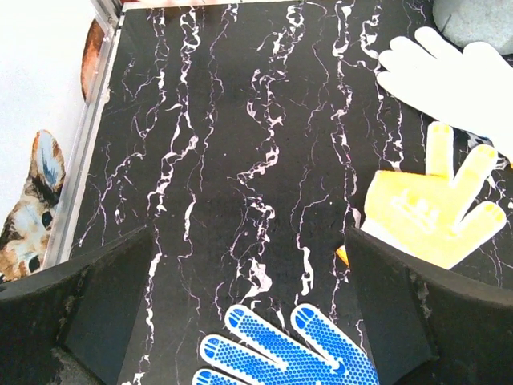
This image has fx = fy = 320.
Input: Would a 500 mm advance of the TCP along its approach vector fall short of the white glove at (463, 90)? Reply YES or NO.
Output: NO.
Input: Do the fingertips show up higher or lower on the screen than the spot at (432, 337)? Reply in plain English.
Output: In the photo, the fingertips appear higher than the spot at (432, 337).
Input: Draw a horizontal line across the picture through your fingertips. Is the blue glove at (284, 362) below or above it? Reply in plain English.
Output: The blue glove at (284, 362) appears below the fingertips in the picture.
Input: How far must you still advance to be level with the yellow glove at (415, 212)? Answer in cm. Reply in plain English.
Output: To be level with the yellow glove at (415, 212), the gripper must still advance 11.8 cm.
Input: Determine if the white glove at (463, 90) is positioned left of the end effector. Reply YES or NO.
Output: NO.
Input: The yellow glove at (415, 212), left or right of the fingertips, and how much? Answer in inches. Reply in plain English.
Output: The side-to-side move that centers the gripper on the yellow glove at (415, 212) is 6.8 in to the right.
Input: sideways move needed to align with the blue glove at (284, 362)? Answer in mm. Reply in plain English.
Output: The lateral shift required before the jaws line up with the blue glove at (284, 362) is 35 mm to the right.
